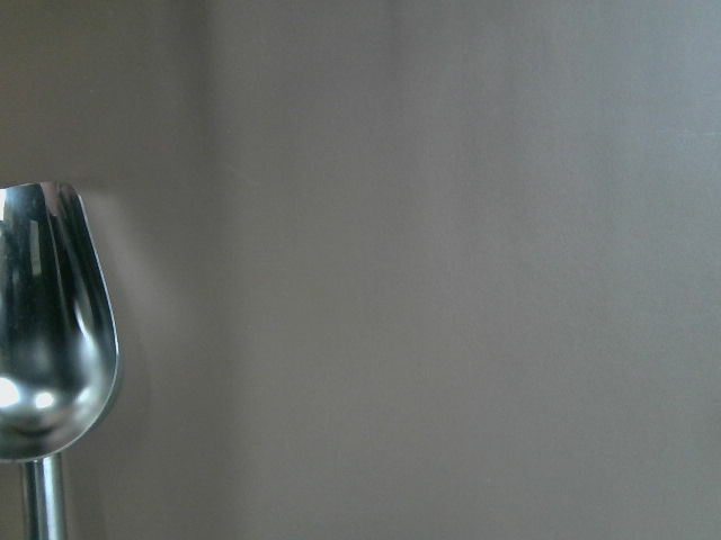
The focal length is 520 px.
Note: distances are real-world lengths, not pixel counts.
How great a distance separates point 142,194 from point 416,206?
15.8cm

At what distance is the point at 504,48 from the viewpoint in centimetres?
30.1

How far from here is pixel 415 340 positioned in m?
0.31

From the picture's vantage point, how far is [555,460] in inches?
12.61

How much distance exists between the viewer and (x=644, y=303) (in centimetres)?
31.6

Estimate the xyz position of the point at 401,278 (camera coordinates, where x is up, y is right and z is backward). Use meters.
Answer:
(-0.006, 0.023, -0.308)

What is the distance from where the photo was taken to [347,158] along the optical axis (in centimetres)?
30.2

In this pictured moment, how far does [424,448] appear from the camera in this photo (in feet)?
1.04

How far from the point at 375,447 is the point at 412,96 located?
21.0 centimetres

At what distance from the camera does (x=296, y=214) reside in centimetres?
30.3

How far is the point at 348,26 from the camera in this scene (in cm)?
29.7

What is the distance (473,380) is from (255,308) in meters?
0.14

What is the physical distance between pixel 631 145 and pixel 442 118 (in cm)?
11.4

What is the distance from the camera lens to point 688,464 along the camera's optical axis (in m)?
0.33

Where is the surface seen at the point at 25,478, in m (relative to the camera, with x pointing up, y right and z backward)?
(-0.110, -0.175, -0.270)

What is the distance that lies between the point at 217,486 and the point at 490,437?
167 mm

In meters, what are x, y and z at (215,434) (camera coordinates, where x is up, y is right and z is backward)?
(-0.099, -0.087, -0.310)

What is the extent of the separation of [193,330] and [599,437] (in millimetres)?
255
